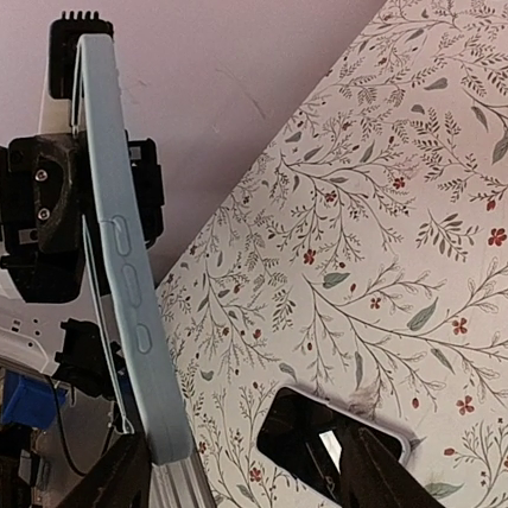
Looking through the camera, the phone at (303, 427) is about 0.33 m away.
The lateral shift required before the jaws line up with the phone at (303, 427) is 0.06 m to the right.
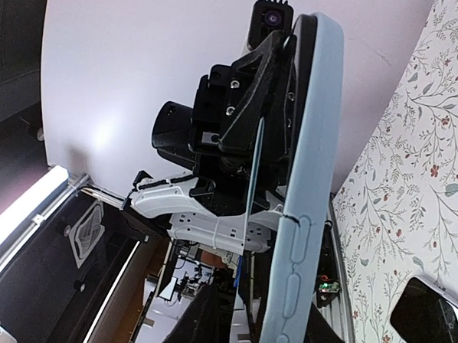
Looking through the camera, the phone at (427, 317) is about 0.20 m away.
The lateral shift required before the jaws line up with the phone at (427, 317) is 0.19 m to the right.
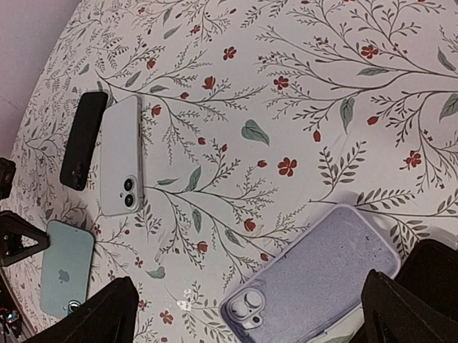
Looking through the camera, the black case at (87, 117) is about 0.36 m away.
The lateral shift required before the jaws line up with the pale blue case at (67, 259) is 0.24 m to the left.
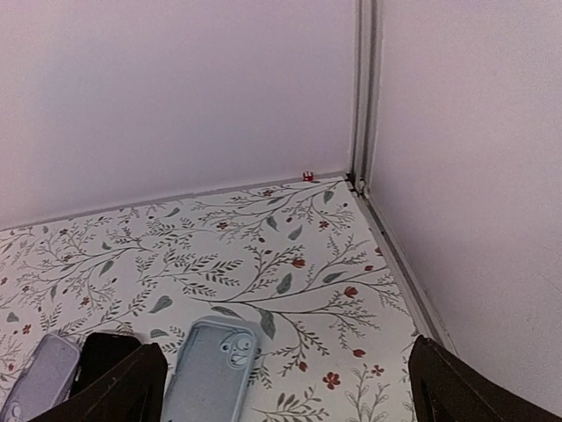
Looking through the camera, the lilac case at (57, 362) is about 0.25 m away.
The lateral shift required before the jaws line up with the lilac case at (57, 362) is 0.27 m to the left.
